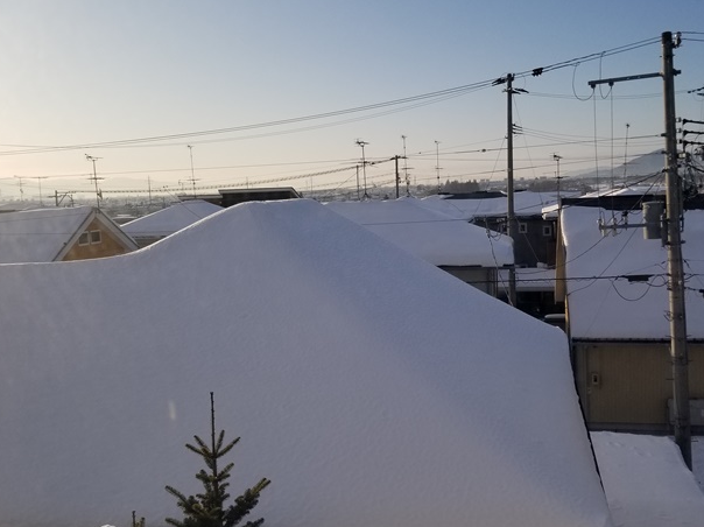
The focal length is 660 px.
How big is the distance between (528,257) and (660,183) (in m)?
17.9

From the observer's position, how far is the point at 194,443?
5.39 meters

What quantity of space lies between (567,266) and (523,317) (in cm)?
894

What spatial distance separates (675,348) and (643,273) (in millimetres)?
6390

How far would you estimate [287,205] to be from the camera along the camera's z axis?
7829 millimetres

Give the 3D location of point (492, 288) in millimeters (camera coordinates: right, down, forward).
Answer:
(4632, 820, 21608)

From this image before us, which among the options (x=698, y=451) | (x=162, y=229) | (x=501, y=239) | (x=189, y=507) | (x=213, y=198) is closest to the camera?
(x=189, y=507)

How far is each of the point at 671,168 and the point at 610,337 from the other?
535 cm

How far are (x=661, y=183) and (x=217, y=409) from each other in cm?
1142

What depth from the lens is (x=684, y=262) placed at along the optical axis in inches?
604

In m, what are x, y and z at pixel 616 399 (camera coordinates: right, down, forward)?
(5.67, 2.91, 14.05)

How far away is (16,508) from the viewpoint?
5.18 meters

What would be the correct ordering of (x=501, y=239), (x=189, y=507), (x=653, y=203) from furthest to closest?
(x=501, y=239) > (x=653, y=203) > (x=189, y=507)

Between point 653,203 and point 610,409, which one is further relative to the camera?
point 610,409

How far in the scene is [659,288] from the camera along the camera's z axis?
48.2ft

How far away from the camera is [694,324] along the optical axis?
44.9 feet

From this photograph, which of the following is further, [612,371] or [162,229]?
[162,229]

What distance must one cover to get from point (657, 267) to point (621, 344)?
2.72m

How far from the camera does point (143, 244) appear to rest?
2934 cm

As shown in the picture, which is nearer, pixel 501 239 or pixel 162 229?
pixel 501 239

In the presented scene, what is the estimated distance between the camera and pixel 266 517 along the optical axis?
188 inches

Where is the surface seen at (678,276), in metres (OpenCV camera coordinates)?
(4.68, 0.19, 9.31)

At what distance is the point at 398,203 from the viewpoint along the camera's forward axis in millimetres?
26539
